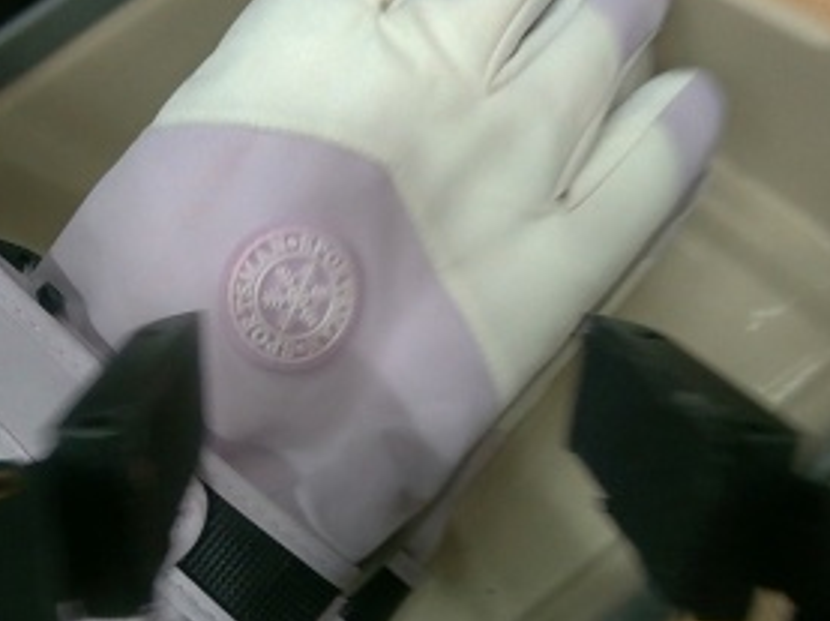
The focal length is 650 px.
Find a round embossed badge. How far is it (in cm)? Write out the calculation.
Location: (292, 295)
Edge pixels: (292, 229), (292, 364)
Size in the image = 364 - 229 = 135 px
Physical size ~ 2.7 cm
Distance from the camera = focal length * physical size / size in the image = 650 * 2.7 / 135 = 13.0 cm
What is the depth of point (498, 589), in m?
0.168
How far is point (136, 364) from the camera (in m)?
0.083
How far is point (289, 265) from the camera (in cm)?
13.2
